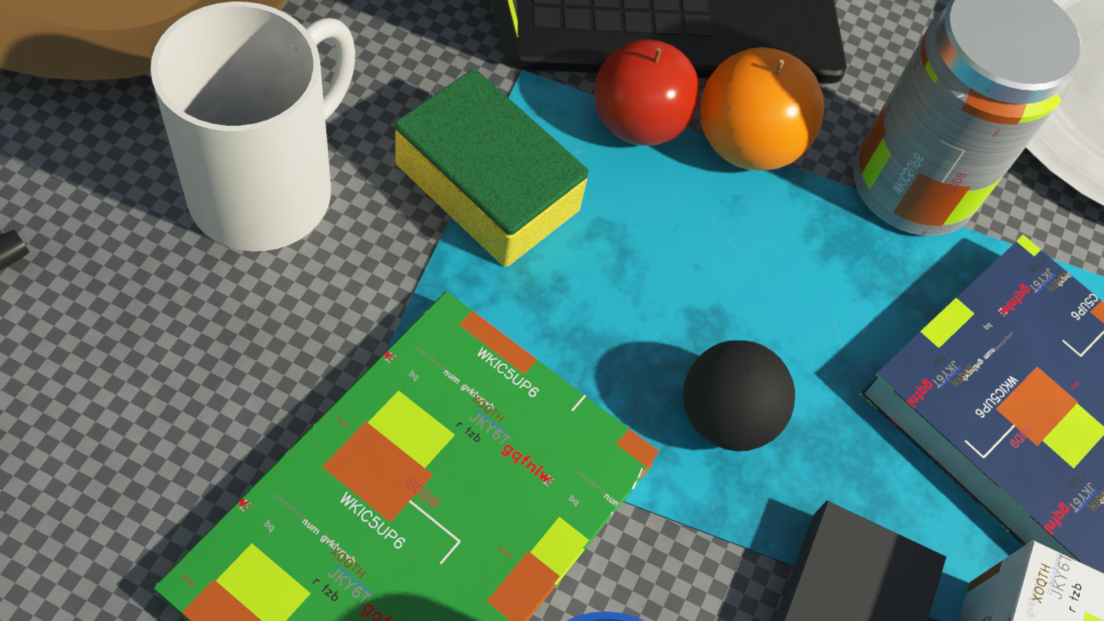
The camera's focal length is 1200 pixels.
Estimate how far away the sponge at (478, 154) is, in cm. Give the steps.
Real span ≈ 10.1 cm
Edge pixels: (423, 102), (556, 228)
Span in the image = √((556 - 423)² + (228 - 102)²) = 183 px
Depth = focal length × real span / span in the image = 1200 × 10.1 / 183 = 66.2 cm
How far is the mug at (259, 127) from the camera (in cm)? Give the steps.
Real span ≈ 8.4 cm
Edge pixels: (160, 110), (326, 140)
Span in the image = √((326 - 160)² + (140 - 110)²) = 169 px
Depth = focal length × real span / span in the image = 1200 × 8.4 / 169 = 59.6 cm
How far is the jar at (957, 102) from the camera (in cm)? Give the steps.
Real span ≈ 7.5 cm
Edge pixels: (907, 64), (1021, 151)
Span in the image = √((1021 - 907)² + (151 - 64)²) = 143 px
Depth = focal length × real span / span in the image = 1200 × 7.5 / 143 = 62.9 cm
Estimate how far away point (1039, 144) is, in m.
0.735
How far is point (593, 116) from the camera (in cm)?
72.5
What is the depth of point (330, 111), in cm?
67.4
